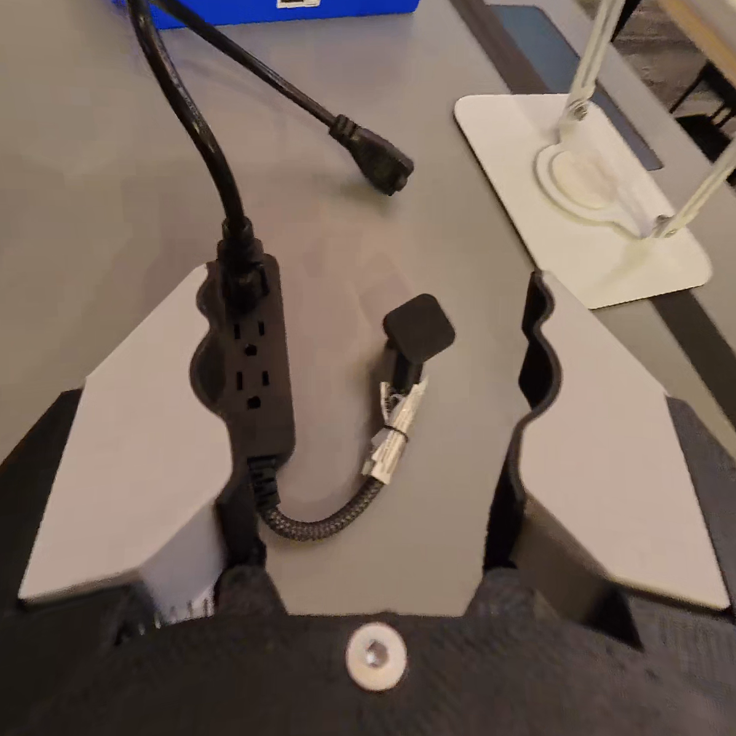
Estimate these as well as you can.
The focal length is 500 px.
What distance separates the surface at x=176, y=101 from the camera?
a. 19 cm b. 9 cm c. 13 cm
a
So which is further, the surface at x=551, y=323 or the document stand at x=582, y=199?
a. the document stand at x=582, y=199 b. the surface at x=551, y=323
a
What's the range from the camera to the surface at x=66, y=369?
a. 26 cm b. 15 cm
a
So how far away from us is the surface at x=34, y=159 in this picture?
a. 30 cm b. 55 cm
a
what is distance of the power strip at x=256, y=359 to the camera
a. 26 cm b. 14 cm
a
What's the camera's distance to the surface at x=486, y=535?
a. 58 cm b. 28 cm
b
